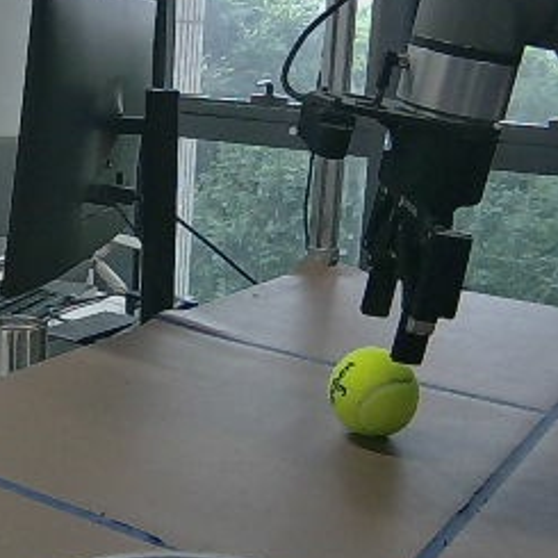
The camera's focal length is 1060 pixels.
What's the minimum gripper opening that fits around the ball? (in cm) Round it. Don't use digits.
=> six centimetres
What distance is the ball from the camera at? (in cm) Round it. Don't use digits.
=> seventy-eight centimetres
